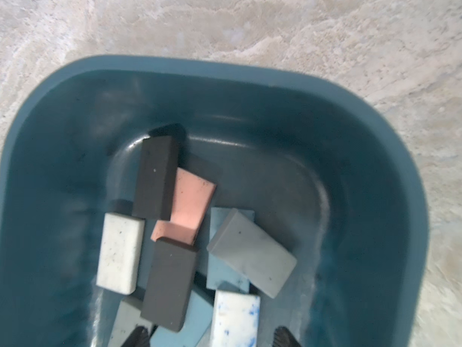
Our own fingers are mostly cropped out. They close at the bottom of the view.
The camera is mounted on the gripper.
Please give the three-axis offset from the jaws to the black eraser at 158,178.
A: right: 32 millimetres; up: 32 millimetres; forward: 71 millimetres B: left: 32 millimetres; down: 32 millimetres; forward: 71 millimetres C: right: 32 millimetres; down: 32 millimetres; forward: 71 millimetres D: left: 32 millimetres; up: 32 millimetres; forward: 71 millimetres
D
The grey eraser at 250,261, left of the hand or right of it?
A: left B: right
B
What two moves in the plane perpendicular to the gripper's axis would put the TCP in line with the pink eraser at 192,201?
Left: 13 millimetres; up: 19 millimetres.
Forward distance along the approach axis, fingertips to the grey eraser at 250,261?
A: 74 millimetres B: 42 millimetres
B
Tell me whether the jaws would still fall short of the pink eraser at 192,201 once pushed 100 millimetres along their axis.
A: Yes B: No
B
